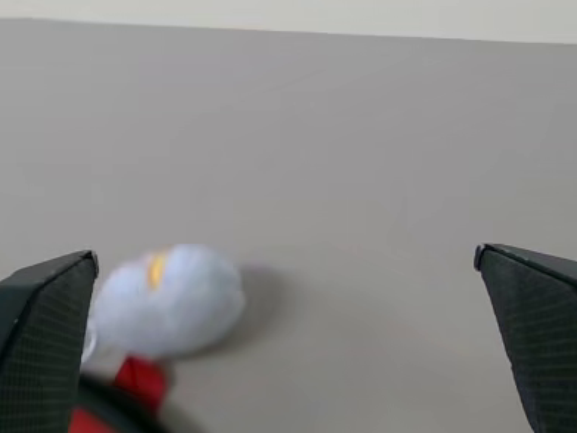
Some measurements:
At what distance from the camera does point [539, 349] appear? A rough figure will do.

9 centimetres.

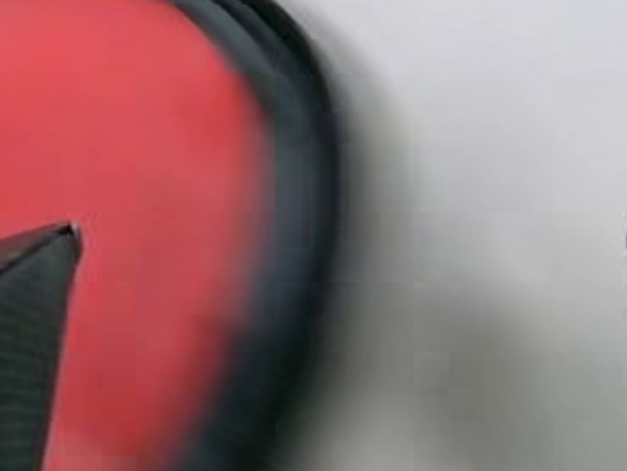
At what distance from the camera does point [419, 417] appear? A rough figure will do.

15 centimetres.

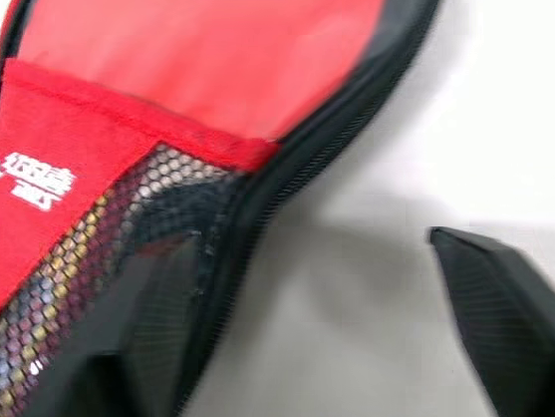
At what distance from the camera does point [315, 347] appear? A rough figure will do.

13 centimetres.

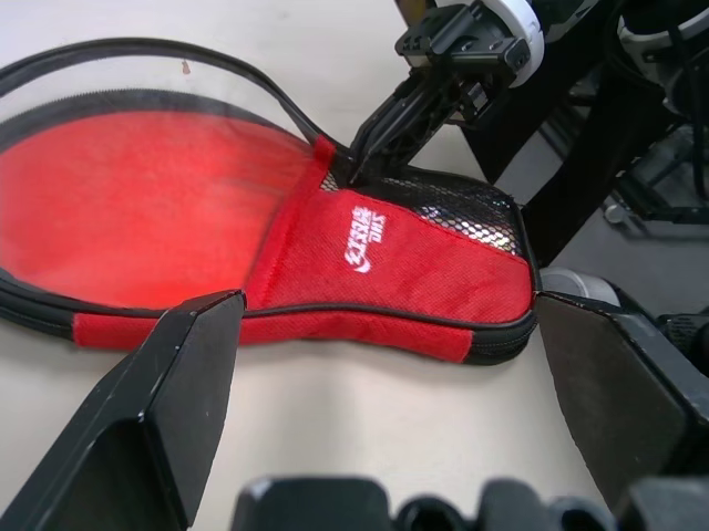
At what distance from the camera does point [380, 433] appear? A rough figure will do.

17 centimetres.

